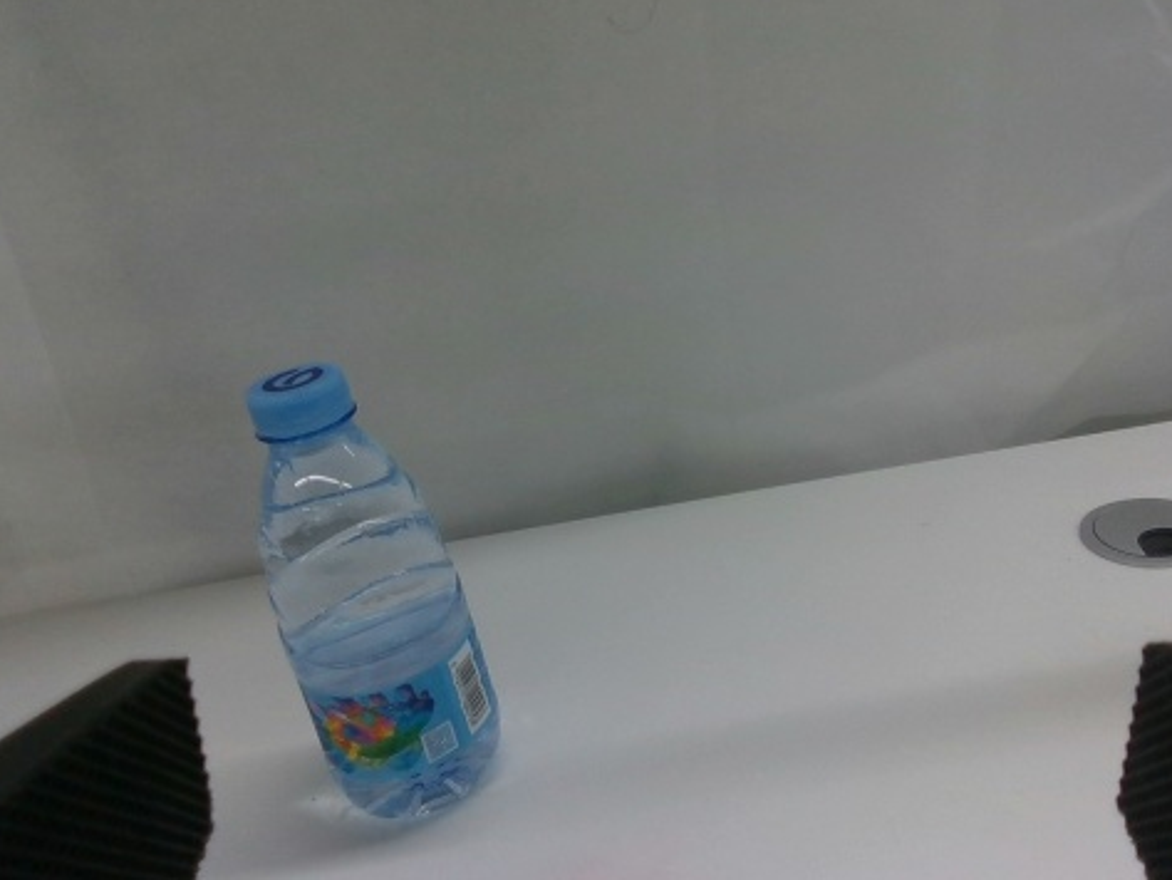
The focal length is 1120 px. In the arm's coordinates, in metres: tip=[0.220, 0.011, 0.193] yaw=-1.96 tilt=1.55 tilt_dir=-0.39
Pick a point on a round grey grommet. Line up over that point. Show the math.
Round grey grommet: at (1141, 531)
Where the gripper would land: below the image
Gap right in the image ≈ 0.192 m
Gap up in the image ≈ 0.346 m
Image right, in the arm's axes = (cos(yaw), sin(yaw)) = (cos(-1.96), sin(-1.96)) = (-0.379, -0.925)
Image up, in the arm's axes = (-sin(yaw), cos(yaw)) = (0.925, -0.379)
Move = gap right * image right + gap up * image up = 0.192 * (-0.379, -0.925) + 0.346 * (0.925, -0.379) = (0.247, -0.309) m
Goal = tip + move = (0.220, 0.011) + (0.247, -0.309) = (0.467, -0.298) m
Length of the move = sqrt(0.247^2 + (-0.309)^2) = 0.396 m
Lined up before the move (within 0.02 m)? 0.396 >= 0.02, so no
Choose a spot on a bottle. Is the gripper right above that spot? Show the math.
Bottle: at (365, 583)
Where the gripper would land: below the image
Gap right in the image ≈ -0.108 m
Gap up in the image ≈ 0.226 m
Image right, in the arm's axes = (cos(yaw), sin(yaw)) = (cos(-1.96), sin(-1.96)) = (-0.379, -0.925)
Image up, in the arm's axes = (-sin(yaw), cos(yaw)) = (0.925, -0.379)
Move = gap right * image right + gap up * image up = -0.108 * (-0.379, -0.925) + 0.226 * (0.925, -0.379) = (0.250, 0.014) m
Goal = tip + move = (0.220, 0.011) + (0.250, 0.014) = (0.470, 0.025) m
Length of the move = sqrt(0.250^2 + 0.014^2) = 0.250 m
Lined up (within 0.02 m)? 0.250 >= 0.02, so no
